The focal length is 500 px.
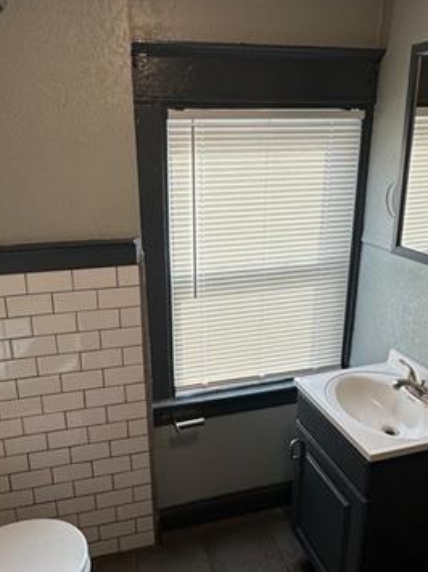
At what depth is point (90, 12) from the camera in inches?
61.6

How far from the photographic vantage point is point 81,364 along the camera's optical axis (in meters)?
1.81

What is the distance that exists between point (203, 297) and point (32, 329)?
69 centimetres

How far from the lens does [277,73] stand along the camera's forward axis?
1865 mm

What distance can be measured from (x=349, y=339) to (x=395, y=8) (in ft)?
4.43

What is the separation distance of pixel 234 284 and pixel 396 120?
881 mm

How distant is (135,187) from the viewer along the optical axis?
1.73 m

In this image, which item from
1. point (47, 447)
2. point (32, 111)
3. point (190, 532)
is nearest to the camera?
point (32, 111)

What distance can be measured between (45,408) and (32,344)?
260 millimetres

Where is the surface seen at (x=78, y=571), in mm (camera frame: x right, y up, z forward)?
(-416, -863, 1480)

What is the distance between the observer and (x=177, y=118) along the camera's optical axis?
5.95ft

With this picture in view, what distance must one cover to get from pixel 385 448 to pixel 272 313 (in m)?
0.83

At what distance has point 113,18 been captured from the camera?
159 centimetres

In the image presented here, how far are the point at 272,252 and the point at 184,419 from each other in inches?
31.5

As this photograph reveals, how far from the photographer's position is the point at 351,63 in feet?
6.40

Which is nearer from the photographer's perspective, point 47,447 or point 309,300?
point 47,447

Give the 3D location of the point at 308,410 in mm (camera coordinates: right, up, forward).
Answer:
(339, -455, 1839)

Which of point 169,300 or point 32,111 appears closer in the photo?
point 32,111

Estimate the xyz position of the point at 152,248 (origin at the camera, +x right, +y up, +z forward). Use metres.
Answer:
(-0.25, 0.14, 1.92)

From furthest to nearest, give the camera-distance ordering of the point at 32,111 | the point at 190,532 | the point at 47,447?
the point at 190,532 → the point at 47,447 → the point at 32,111

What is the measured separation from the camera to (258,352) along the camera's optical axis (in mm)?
2225

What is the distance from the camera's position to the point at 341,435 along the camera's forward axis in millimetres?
1617
